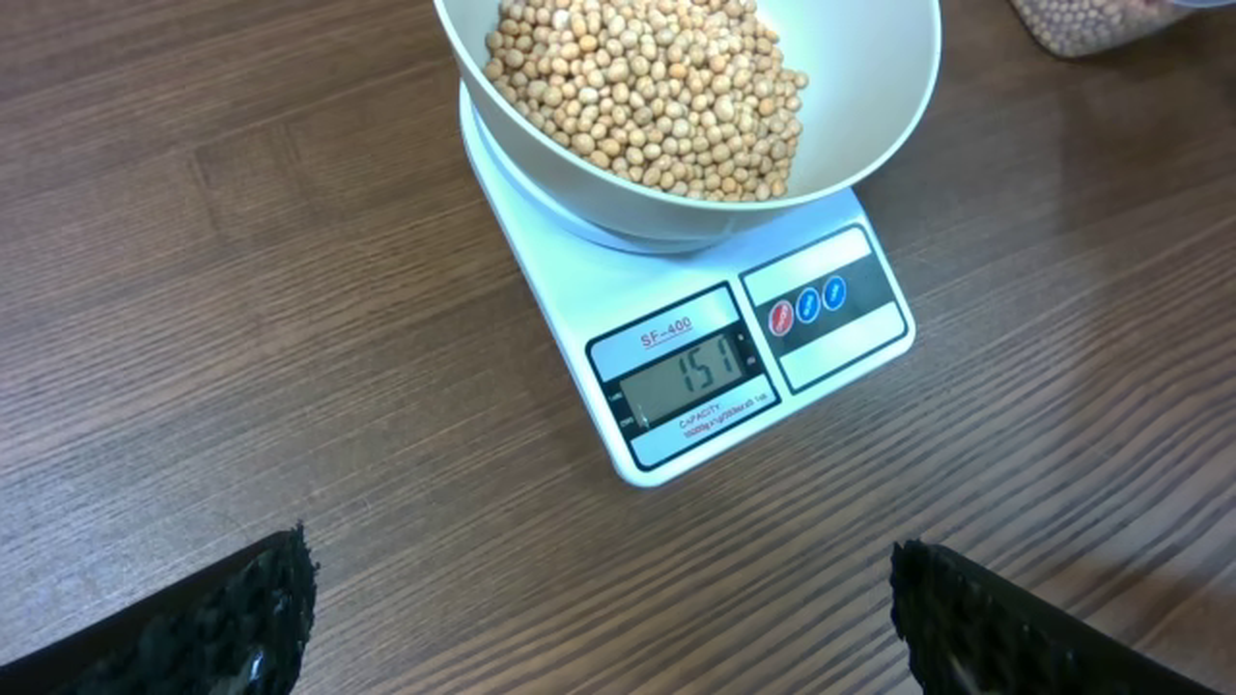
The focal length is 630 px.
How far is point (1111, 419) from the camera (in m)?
0.309
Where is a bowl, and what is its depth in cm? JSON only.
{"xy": [860, 45], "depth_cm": 23.6}
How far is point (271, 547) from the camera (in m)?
0.086
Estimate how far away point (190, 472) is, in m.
0.223
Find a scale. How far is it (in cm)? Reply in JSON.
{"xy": [715, 334], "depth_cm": 25.5}
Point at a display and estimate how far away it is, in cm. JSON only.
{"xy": [698, 369], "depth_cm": 25.2}
